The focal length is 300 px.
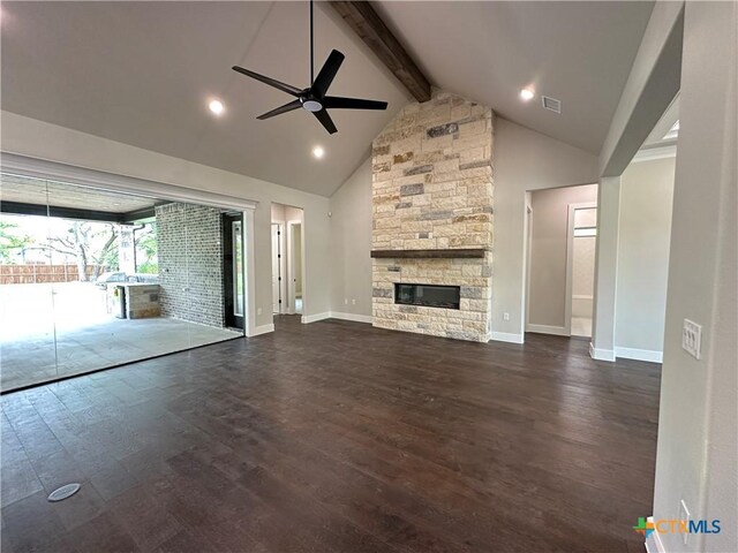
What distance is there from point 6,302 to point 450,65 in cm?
628

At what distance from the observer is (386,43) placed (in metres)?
3.83

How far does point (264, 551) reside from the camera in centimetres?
145

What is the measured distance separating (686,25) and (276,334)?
19.2 feet

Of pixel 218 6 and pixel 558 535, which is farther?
pixel 218 6

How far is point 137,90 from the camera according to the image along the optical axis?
134 inches

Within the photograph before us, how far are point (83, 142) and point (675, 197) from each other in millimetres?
5385

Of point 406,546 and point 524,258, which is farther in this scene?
point 524,258

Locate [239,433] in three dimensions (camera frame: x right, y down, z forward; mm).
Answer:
(-1058, 1284, 2439)

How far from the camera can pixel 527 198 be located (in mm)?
5129

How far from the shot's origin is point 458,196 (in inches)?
205

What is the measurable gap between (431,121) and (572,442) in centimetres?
516

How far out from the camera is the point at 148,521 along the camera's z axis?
1.62 metres

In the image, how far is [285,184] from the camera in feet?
20.0

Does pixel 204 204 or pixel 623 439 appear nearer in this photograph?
pixel 623 439

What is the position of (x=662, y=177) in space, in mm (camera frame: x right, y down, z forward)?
(3897, -1309, 3971)

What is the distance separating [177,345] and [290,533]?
4243 mm

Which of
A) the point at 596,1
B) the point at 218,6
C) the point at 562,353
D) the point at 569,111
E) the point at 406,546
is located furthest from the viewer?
the point at 562,353

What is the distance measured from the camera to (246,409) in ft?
9.28

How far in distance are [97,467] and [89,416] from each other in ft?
3.08

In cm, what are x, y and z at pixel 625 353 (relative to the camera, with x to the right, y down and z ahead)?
(368, 110, 429)

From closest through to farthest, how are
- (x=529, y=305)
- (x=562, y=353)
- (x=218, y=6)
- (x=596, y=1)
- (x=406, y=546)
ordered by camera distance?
(x=406, y=546) → (x=596, y=1) → (x=218, y=6) → (x=562, y=353) → (x=529, y=305)

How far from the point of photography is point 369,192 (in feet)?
21.9
